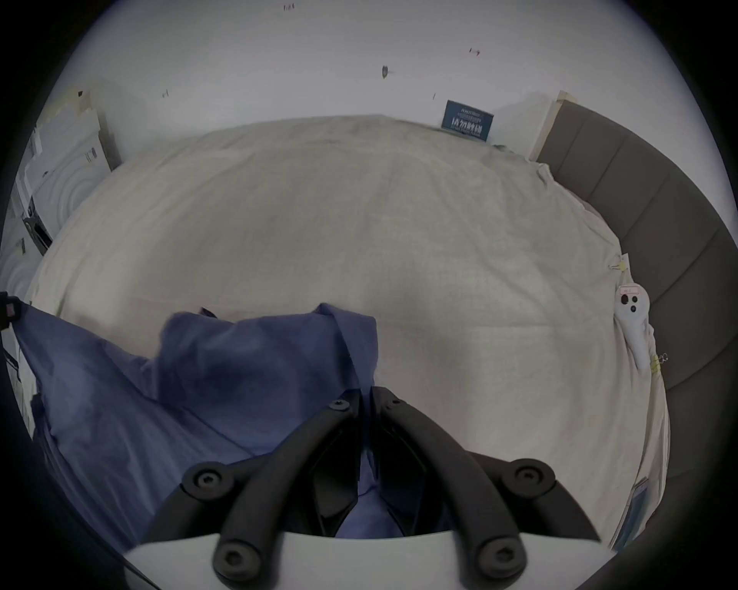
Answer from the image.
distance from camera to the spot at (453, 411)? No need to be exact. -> 13 centimeters.
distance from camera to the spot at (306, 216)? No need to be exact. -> 22 centimeters.
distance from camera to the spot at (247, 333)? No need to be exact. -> 13 centimeters.
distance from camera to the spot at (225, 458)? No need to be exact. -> 10 centimeters.
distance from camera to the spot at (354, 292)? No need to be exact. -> 17 centimeters.
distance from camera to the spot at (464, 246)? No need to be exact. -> 21 centimeters.
